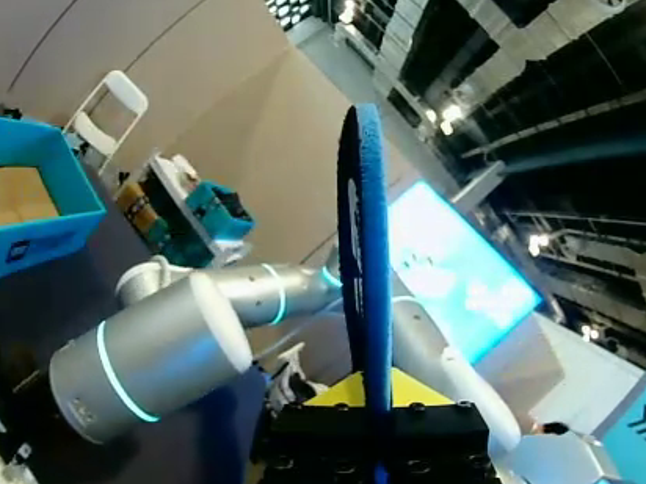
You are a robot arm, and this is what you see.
Q: Say the depth of pixel (441, 248). I need it in meters. Just the number.
A: 1.81
Q: Need the camera-distance difference: pixel (513, 386) minus pixel (461, 345). I need it in meters. Just the number.
A: 0.54
Q: Need to know how much deeper pixel (623, 332) is than pixel (606, 382). I need it in meters. Just the number.
A: 4.52
Q: Find the distance between pixel (185, 143) and the camera. I need it in meters. Just the number.
A: 2.45
